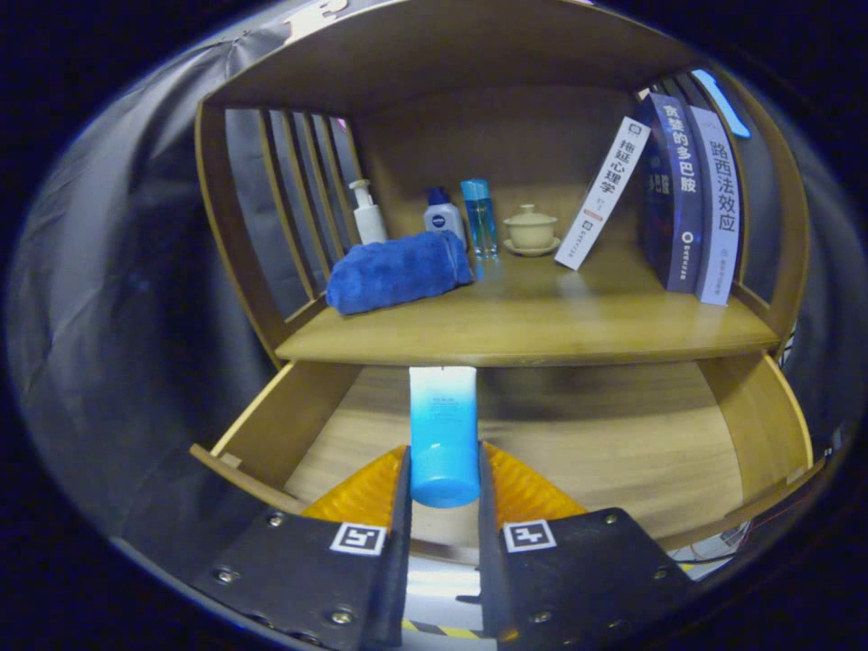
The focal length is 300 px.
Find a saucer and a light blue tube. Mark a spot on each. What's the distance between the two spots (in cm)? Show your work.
Saucer: pixel (533, 251), depth ~ 40.8 cm
Light blue tube: pixel (441, 433), depth ~ 13.5 cm
Offset in the image plane ~ 23.8 cm
Depth offset = 40.8 - 13.5 = 27.3 cm
Total distance = sqrt(offset in the image plane**2 + depth offset**2) = sqrt(23.8**2 + 27.3**2) = 36.2 cm
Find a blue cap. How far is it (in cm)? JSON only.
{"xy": [438, 195], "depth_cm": 42.8}
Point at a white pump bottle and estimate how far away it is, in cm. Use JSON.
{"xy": [367, 212], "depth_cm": 42.9}
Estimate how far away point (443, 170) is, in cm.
43.9
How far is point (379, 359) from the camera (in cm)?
25.8
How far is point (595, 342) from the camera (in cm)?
21.7
